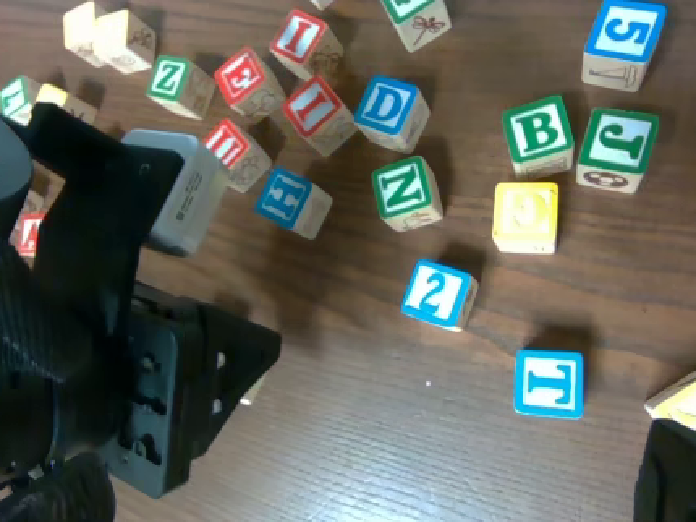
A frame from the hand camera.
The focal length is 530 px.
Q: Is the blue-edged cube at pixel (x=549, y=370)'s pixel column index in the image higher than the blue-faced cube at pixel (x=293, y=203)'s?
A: yes
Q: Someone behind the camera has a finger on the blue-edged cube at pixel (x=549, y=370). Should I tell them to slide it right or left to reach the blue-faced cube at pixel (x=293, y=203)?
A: left
